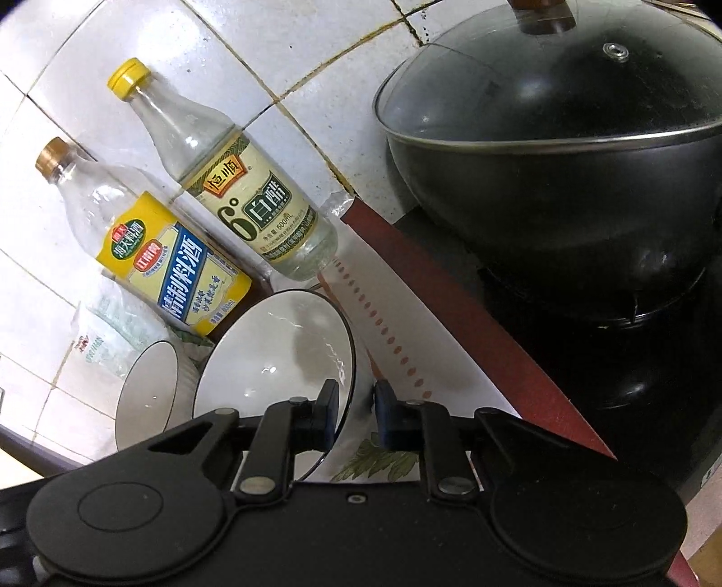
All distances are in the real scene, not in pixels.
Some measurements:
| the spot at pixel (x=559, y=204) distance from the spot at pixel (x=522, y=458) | 9cm |
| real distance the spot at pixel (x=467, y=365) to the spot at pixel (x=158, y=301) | 25cm |
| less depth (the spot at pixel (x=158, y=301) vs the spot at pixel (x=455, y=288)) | the spot at pixel (x=455, y=288) |
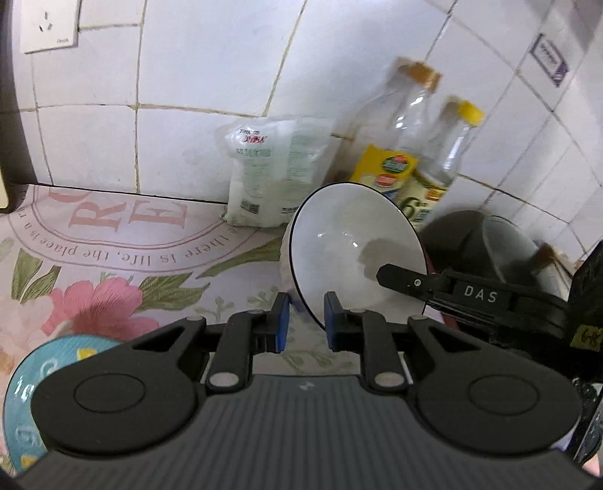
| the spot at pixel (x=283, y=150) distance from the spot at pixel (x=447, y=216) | 37cm |
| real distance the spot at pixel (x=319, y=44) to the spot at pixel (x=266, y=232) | 24cm |
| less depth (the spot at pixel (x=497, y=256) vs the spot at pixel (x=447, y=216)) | the spot at pixel (x=497, y=256) |
